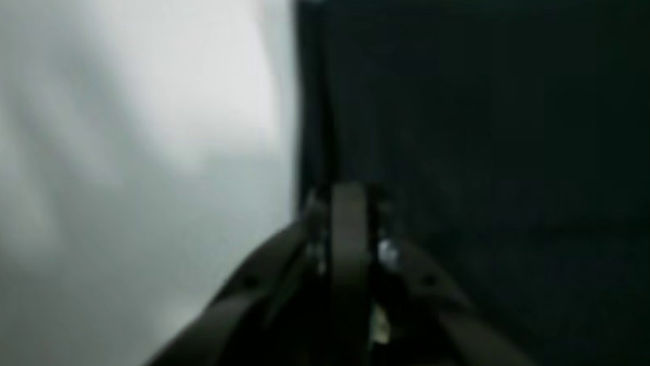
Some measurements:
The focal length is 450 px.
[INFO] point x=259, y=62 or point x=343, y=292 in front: point x=343, y=292
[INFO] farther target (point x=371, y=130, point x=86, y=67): point x=86, y=67
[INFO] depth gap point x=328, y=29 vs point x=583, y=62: 1.0 inches
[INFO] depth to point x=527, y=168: 5.6 inches
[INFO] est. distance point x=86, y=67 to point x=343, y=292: 6.5 inches
